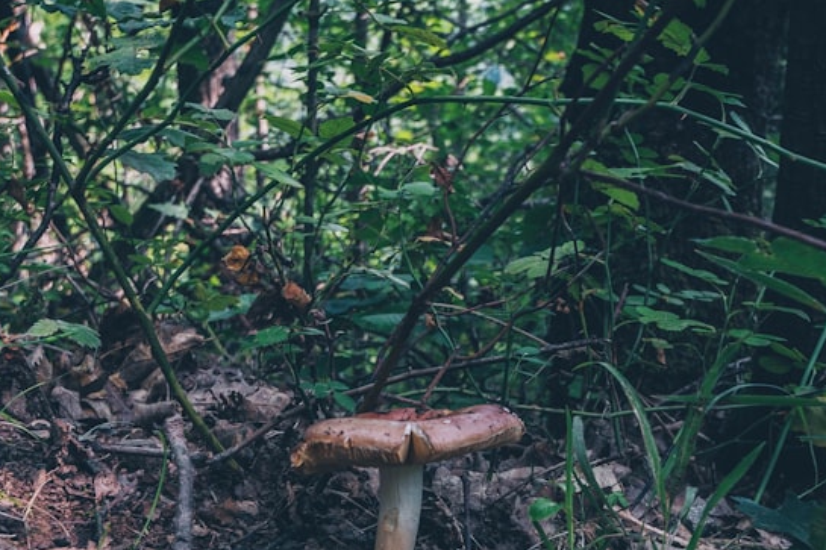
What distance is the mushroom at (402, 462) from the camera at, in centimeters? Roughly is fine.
40

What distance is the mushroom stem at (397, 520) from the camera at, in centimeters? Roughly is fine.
44

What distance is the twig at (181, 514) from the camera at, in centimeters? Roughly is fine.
42

